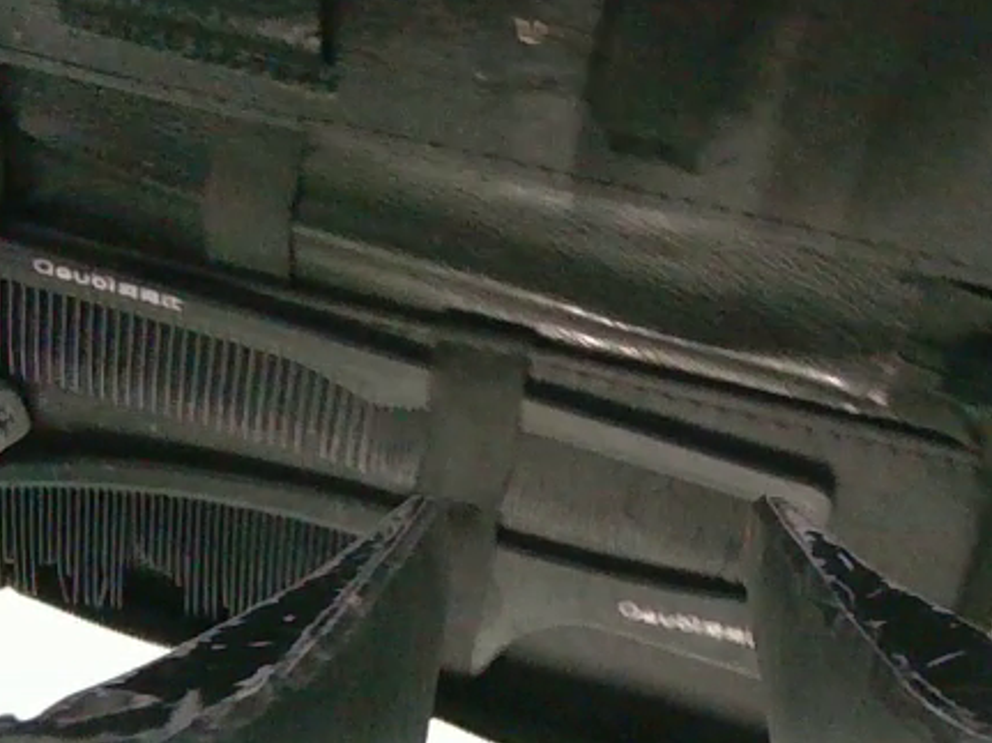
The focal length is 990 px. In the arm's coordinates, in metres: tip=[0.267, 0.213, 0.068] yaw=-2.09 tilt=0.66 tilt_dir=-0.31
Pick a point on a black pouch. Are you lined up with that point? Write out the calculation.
Black pouch: at (588, 189)
Spot straight below the gripper: (633, 442)
Offset right in the picture ≈ -0.007 m
Offset up in the picture ≈ 0.048 m
Picture right, in the arm's axes = (cos(yaw), sin(yaw)) = (cos(-2.09), sin(-2.09)) = (-0.496, -0.868)
Picture up, in the arm's axes = (-sin(yaw), cos(yaw)) = (0.868, -0.496)
Move = offset right × picture right + offset up × picture up = -0.007 × (-0.496, -0.868) + 0.048 × (0.868, -0.496) = (0.045, -0.018) m
New position = tip + move = (0.267, 0.213) + (0.045, -0.018) = (0.312, 0.195) m
Length of the move = √(0.045² + (-0.018)²) = 0.048 m
Lined up (within 0.02 m)? 0.048 ≥ 0.02, so no
